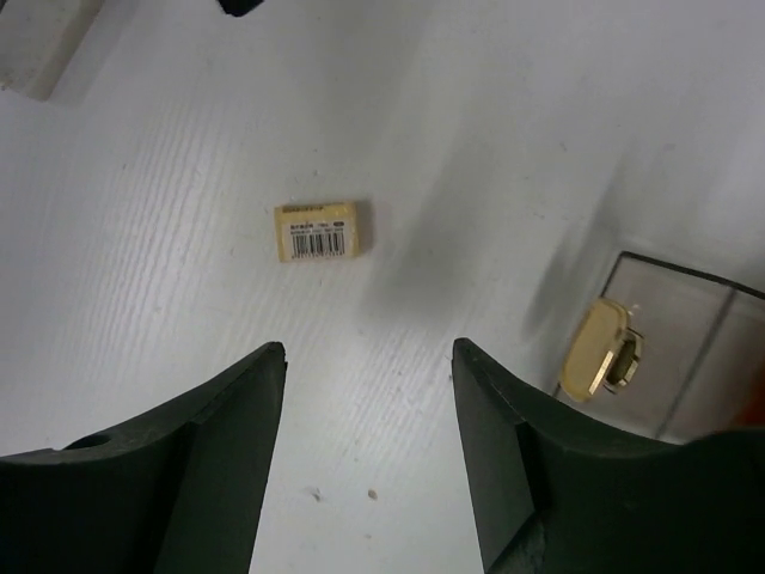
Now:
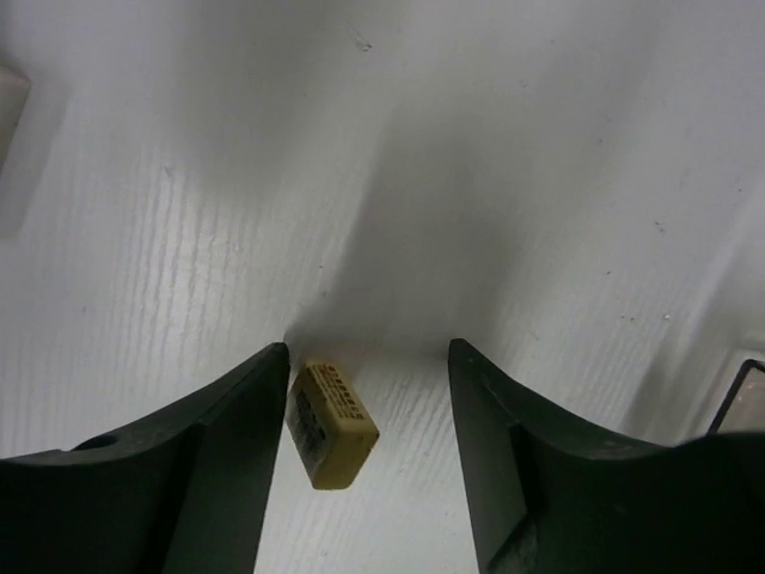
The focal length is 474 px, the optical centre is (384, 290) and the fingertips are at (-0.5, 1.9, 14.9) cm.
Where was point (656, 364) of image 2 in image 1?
[559, 255]
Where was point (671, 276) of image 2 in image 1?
[570, 186]
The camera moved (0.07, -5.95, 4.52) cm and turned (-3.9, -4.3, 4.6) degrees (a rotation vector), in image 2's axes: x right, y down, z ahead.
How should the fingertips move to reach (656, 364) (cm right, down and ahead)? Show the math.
Match in image 1: (559, 255)
Lens distortion: small
Without the rotation = (559, 255) rotated by (3.9, 4.3, -4.6) degrees = (597, 205)
Disparity in y = 205 − 364 = -159 px
Pixels from centre = 205 − 290 = -85 px
Depth = (focal length × move down − pixels from centre × move ahead) ÷ disparity = (474 × (-5.95) − (-85) × 4.52) ÷ (-159) = (-2820.3 − (-384.2)) ÷ (-159) = -2436.1 ÷ (-159) = 15.3 cm
Right of the camera = (x − centre x) × depth ÷ focal length = (656 − 384) × 15.3 ÷ 474 = 8.8 cm
Down from the camera = (y − centre y) × depth ÷ focal length = (364 − 290) × 15.3 ÷ 474 = 2.4 cm
From the fingertips = (right, down, depth) − fingertips = (8.8, 2.4, 15.3) − (-0.5, 1.9, 14.9) = (9.3, 0.5, 0.4) cm
Would closing now pinch that exact spot? no
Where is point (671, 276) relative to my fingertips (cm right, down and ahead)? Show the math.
Match in image 1: (570, 186)
Lens distortion: small
Without the rotation = (570, 186) rotated by (3.9, 4.3, -4.6) degrees = (605, 131)
Disparity in y = 131 − 276 = -145 px
Pixels from centre = 131 − 290 = -159 px
Depth = (focal length × move down − pixels from centre × move ahead) ÷ disparity = (474 × (-5.95) − (-159) × 4.52) ÷ (-145) = (-2820.3 − (-718.68)) ÷ (-145) = -2101.62 ÷ (-145) = 14.5 cm
Right of the camera = (x − centre x) × depth ÷ focal length = (671 − 384) × 14.5 ÷ 474 = 8.8 cm
Down from the camera = (y − centre y) × depth ÷ focal length = (276 − 290) × 14.5 ÷ 474 = -0.4 cm
From the fingertips = (right, down, depth) − fingertips = (8.8, -0.4, 14.5) − (-0.5, 1.9, 14.9) = (9.3, -2.3, -0.4) cm
Would closing now pinch that exact spot? no
